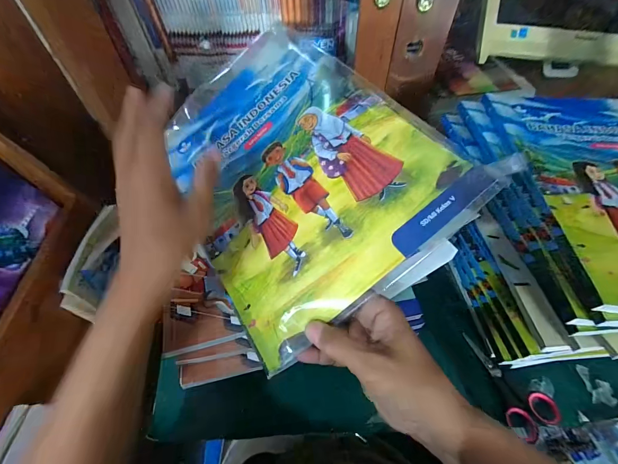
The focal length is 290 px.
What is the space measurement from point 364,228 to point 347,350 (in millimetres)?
84

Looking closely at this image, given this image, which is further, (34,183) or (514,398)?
(34,183)

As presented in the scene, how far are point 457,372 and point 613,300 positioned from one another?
0.181 metres

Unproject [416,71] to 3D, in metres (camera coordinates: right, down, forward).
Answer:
(0.167, -0.248, 0.457)

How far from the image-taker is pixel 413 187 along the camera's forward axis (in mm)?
215

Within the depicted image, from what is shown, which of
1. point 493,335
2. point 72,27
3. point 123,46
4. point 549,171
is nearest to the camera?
point 549,171

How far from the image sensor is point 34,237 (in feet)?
1.841

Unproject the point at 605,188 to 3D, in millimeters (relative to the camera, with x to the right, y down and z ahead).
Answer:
(287, -42, 285)

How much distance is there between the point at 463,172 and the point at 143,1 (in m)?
0.654

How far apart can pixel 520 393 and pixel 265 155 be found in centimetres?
37.5

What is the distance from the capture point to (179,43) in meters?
0.607

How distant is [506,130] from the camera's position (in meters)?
0.338

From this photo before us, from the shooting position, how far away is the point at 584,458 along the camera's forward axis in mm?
570

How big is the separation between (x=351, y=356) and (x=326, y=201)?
11.5 centimetres

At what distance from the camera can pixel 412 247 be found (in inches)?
7.79

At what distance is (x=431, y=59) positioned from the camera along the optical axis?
44.3 cm

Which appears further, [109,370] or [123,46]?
[123,46]

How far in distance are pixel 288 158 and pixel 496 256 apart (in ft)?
0.814

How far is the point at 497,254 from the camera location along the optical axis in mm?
321

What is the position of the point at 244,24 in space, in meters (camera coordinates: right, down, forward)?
(-0.130, -0.418, 0.592)

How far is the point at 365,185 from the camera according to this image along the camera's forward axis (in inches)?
8.93

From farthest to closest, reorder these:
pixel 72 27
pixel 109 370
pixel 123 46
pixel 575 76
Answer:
pixel 575 76, pixel 123 46, pixel 72 27, pixel 109 370

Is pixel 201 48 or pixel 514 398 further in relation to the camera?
pixel 201 48
